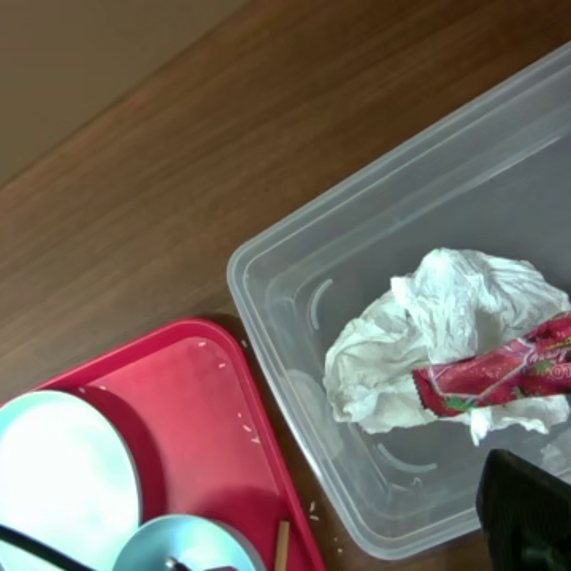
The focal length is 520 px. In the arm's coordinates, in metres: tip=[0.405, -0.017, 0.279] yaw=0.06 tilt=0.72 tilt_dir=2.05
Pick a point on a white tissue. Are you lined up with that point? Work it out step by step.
White tissue: at (475, 298)
Spot straight below the gripper: (369, 419)
Error right in the picture ≈ 0.070 m
Error up in the picture ≈ 0.074 m
Picture right, in the arm's axes = (cos(yaw), sin(yaw)) = (cos(0.06), sin(0.06)) = (0.998, 0.060)
Picture up, in the arm's axes = (-sin(yaw), cos(yaw)) = (-0.060, 0.998)
Move = error right × picture right + error up × picture up = 0.070 × (0.998, 0.060) + 0.074 × (-0.060, 0.998) = (0.065, 0.078) m
Target = tip + move = (0.405, -0.017) + (0.065, 0.078) = (0.470, 0.061) m
Distance to move = √(0.065² + 0.078²) = 0.102 m
Lined up (within 0.02 m)? 0.102 ≥ 0.02, so no
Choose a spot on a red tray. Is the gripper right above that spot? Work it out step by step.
Red tray: at (167, 386)
Spot straight below the gripper: (369, 419)
Error right in the picture ≈ -0.160 m
Error up in the picture ≈ 0.023 m
Picture right, in the arm's axes = (cos(yaw), sin(yaw)) = (cos(0.06), sin(0.06)) = (0.998, 0.060)
Picture up, in the arm's axes = (-sin(yaw), cos(yaw)) = (-0.060, 0.998)
Move = error right × picture right + error up × picture up = -0.160 × (0.998, 0.060) + 0.023 × (-0.060, 0.998) = (-0.161, 0.013) m
Target = tip + move = (0.405, -0.017) + (-0.161, 0.013) = (0.244, -0.004) m
Distance to move = √((-0.161)² + 0.013²) = 0.162 m
Lined up (within 0.02 m)? 0.162 ≥ 0.02, so no
